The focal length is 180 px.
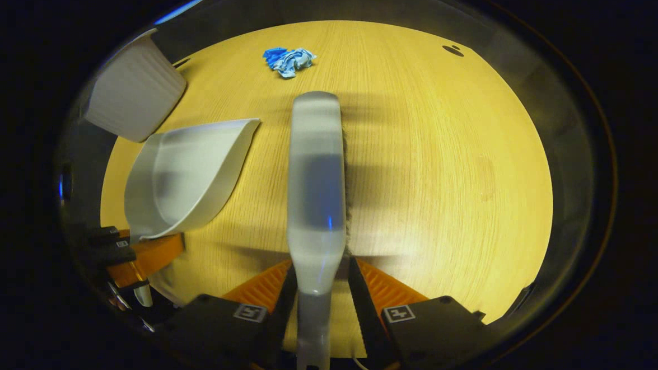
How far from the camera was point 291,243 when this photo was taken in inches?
3.67

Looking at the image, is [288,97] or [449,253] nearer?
[449,253]

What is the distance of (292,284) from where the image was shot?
0.339 feet

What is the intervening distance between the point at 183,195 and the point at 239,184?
8.3 cm

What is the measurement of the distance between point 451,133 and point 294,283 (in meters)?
0.220

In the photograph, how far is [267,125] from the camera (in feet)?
0.551

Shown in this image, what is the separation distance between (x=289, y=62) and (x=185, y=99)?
0.200 metres

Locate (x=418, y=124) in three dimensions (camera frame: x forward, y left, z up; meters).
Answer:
(0.159, -0.093, 0.071)

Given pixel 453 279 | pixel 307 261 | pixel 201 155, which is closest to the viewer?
pixel 307 261

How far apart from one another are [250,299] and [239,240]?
83 millimetres

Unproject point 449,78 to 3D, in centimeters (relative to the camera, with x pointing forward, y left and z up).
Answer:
(17.5, -18.7, 18.6)

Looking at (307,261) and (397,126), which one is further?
(397,126)

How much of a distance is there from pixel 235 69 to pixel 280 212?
10.76 inches

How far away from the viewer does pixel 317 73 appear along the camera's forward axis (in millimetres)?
182

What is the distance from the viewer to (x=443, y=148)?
0.497ft

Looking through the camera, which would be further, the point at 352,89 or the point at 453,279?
the point at 352,89

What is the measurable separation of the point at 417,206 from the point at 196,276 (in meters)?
0.250

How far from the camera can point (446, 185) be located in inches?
5.64

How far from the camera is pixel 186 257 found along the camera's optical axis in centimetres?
14.1

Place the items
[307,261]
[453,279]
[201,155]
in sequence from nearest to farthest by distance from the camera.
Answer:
1. [307,261]
2. [453,279]
3. [201,155]

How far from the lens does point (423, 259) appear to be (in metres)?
0.130

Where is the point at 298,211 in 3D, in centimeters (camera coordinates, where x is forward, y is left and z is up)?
(9.5, 1.7, -1.7)

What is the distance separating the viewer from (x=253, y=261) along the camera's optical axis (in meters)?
0.140
